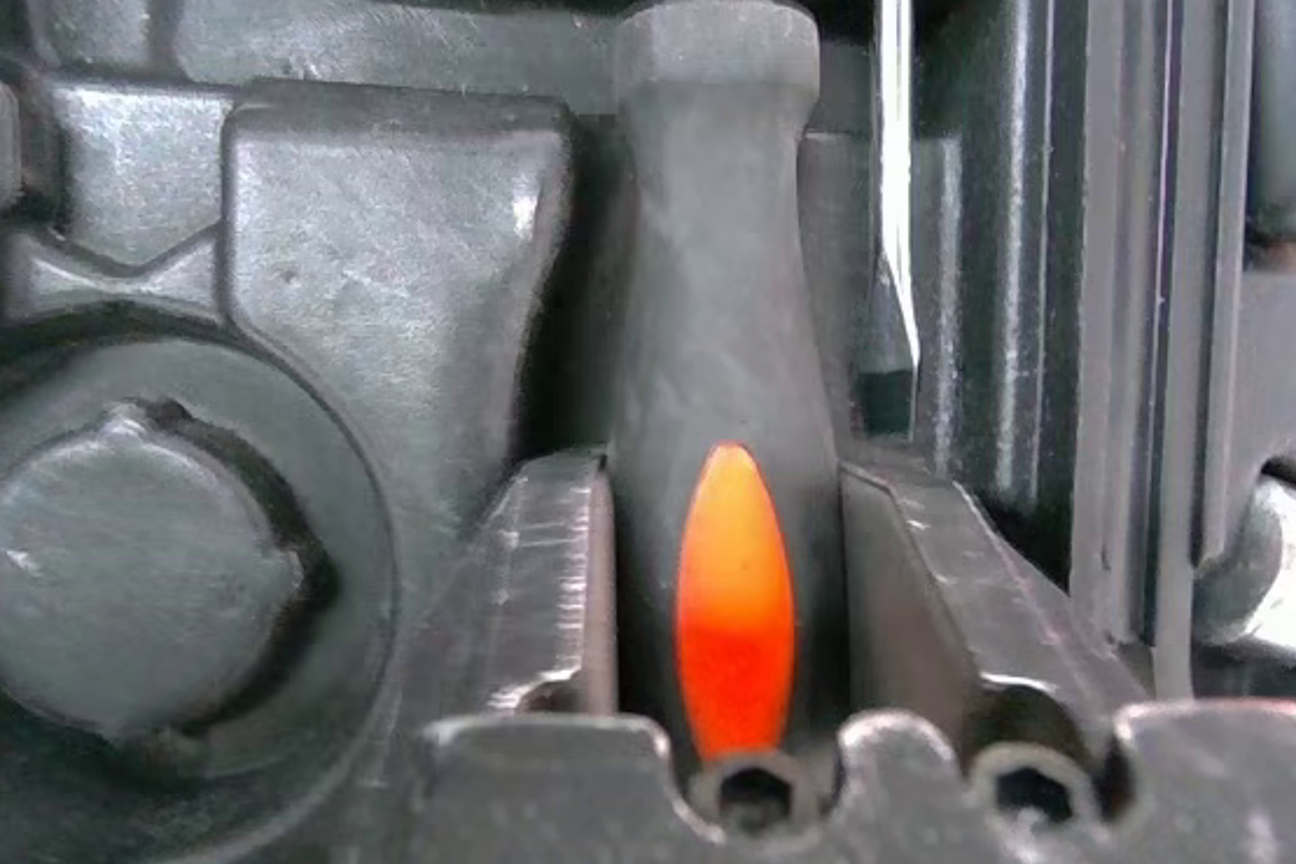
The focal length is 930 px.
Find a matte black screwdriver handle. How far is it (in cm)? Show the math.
Position in the image: (718, 71)
Opposite edges: (620, 379), (821, 370)
Span in pixels = √((821 − 620)² + (379 − 370)²) = 201 px
True span ≈ 1.8 cm
Distance = focal length × true span / span in pixels = 930 × 1.8 / 201 = 8.3 cm
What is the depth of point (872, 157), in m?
0.10
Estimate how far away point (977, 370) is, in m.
0.10
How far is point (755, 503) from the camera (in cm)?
7.8
